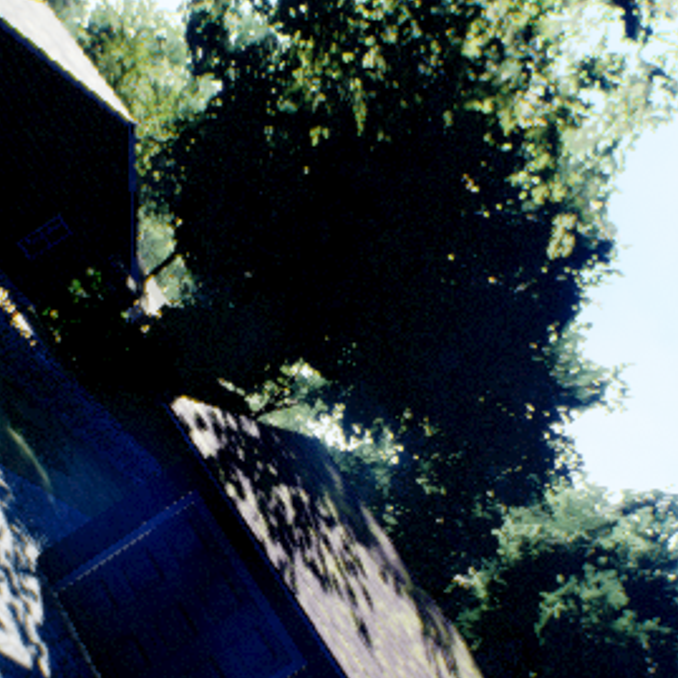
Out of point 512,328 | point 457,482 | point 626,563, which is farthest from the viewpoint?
point 626,563

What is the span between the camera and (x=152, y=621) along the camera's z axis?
1258 cm

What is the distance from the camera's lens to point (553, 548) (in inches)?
1935

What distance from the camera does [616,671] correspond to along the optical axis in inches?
1639

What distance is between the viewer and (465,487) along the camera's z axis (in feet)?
147

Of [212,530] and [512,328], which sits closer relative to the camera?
[212,530]

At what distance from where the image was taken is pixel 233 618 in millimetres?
12538

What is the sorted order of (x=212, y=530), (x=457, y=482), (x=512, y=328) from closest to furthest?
(x=212, y=530) < (x=512, y=328) < (x=457, y=482)

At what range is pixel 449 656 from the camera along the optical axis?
15.3 m

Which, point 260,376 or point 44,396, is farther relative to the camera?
point 260,376

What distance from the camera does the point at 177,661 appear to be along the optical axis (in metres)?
12.3

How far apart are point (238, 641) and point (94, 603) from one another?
2580 millimetres

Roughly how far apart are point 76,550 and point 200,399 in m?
28.3

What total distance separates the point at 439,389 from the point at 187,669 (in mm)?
33332

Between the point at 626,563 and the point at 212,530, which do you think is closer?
the point at 212,530

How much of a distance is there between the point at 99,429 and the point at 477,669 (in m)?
14.9

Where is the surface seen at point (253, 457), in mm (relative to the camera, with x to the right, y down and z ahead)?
(-1572, 2212, 14223)

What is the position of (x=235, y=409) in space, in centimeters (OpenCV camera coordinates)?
(-536, 385, 4054)

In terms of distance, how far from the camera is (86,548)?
43.1 feet

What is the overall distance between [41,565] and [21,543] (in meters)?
0.54

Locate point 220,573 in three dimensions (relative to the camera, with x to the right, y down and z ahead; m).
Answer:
(-1.99, 3.97, 12.87)

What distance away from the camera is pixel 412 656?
13530 mm

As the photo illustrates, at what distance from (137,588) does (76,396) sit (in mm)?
11807
